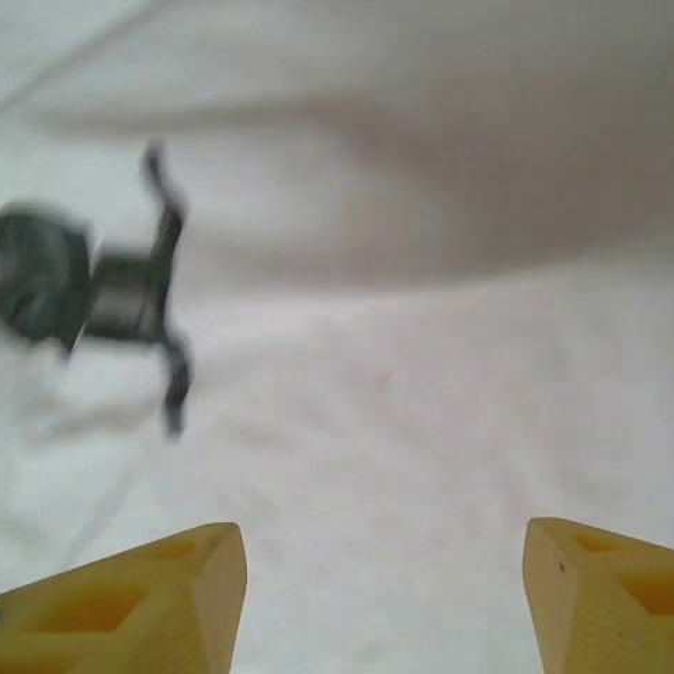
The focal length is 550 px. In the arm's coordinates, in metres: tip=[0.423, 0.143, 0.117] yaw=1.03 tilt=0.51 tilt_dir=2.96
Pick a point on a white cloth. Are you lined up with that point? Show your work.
White cloth: pixel (435, 364)
Where the gripper would land: (438, 446)
Offset right in the image ~ 0.000 m
Offset up in the image ~ 0.029 m
Image right, in the arm's axes = (cos(yaw), sin(yaw)) = (cos(1.03), sin(1.03)) = (0.515, 0.857)
Image up, in the arm's axes = (-sin(yaw), cos(yaw)) = (-0.857, 0.515)
Move = offset right * image right + offset up * image up = 0.000 * (0.515, 0.857) + 0.029 * (-0.857, 0.515) = (-0.025, 0.015) m
New position = tip + move = (0.423, 0.143) + (-0.025, 0.015) = (0.398, 0.158) m
Length of the move = sqrt((-0.025)**2 + 0.015**2) = 0.029 m
Lined up (within 0.02 m)? 0.029 >= 0.02, so no
